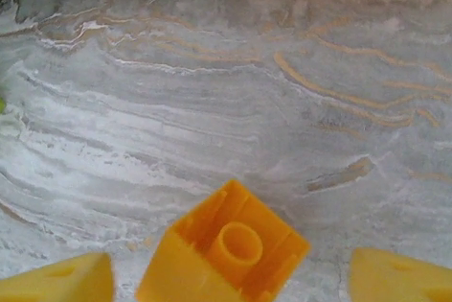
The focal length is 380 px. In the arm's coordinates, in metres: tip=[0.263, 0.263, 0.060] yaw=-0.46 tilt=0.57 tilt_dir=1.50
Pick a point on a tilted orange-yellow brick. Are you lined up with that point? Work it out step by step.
Tilted orange-yellow brick: at (224, 274)
Where the gripper would land: (231, 268)
Offset right in the image ≈ -0.001 m
Offset up in the image ≈ 0.000 m
Image right, in the arm's axes = (cos(yaw), sin(yaw)) = (cos(-0.46), sin(-0.46)) = (0.896, -0.444)
Image up, in the arm's axes = (-sin(yaw), cos(yaw)) = (0.444, 0.896)
Move = offset right × image right + offset up × image up = -0.001 × (0.896, -0.444) + 0.000 × (0.444, 0.896) = (-0.001, 0.000) m
Goal = tip + move = (0.263, 0.263) + (-0.001, 0.000) = (0.262, 0.263) m
Length of the move = √((-0.001)² + 0.000²) = 0.001 m
Lined up (within 0.02 m)? 0.001 < 0.02, so yes
